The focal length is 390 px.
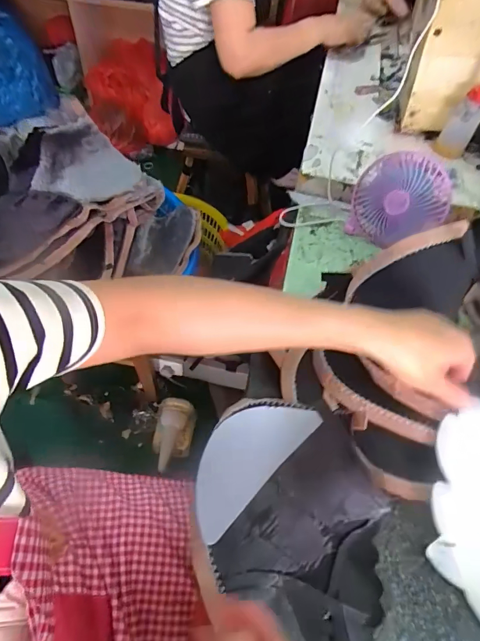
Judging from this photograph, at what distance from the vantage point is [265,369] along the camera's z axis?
1.473 feet

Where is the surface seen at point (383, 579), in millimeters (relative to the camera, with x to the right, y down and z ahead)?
(124, 226, 340)

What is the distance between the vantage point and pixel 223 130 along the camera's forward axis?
3.923ft

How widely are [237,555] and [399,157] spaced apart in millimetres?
549

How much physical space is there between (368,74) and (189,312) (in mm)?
845

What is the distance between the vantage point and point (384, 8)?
3.509ft

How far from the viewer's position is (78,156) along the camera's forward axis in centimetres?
64.6

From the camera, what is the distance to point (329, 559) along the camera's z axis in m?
0.33

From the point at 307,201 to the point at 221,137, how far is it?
27.03 inches

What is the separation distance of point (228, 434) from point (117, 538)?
175 mm

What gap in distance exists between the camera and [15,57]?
4.549 ft

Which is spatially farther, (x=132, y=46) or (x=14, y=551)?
(x=132, y=46)

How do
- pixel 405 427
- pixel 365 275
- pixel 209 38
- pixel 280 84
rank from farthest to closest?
pixel 280 84 → pixel 209 38 → pixel 365 275 → pixel 405 427

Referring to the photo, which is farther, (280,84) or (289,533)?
(280,84)

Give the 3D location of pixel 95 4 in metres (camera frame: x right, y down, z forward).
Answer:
(-0.483, -1.043, 1.274)

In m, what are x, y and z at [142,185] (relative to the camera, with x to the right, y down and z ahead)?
(-0.171, -0.234, 0.670)

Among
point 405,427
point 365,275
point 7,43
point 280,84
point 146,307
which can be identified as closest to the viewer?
point 146,307

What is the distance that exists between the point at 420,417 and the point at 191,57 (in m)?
0.99

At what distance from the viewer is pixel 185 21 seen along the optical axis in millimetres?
876

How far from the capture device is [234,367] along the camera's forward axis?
986 millimetres

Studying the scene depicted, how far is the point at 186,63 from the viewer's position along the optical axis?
0.99 m

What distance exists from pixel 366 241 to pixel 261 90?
624 millimetres

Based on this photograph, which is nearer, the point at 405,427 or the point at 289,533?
the point at 289,533
